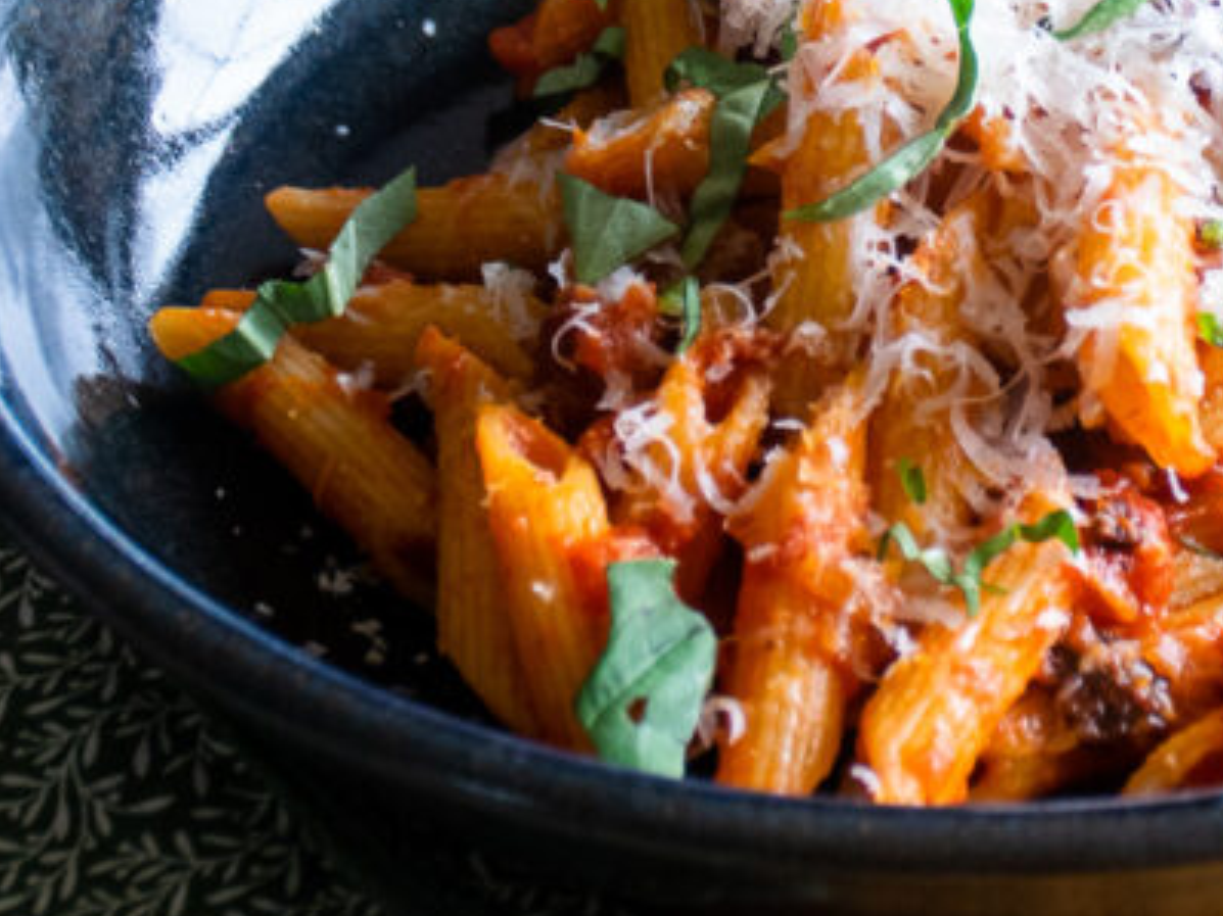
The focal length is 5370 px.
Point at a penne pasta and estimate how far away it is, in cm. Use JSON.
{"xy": [985, 326], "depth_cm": 52.5}
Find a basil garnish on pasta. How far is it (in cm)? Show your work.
Pixel: (304, 289)
Endpoints: (197, 381), (415, 191)
Size in pixels = sqrt((415 - 197)^2 + (381 - 191)^2) = 289 px
Real size: about 2.9 cm
Depth = focal length * real size / size in pixels = 5370 * 2.9 / 289 = 53.9 cm
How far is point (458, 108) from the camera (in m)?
0.59
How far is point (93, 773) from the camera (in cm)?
51.6
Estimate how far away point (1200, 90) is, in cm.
54.5
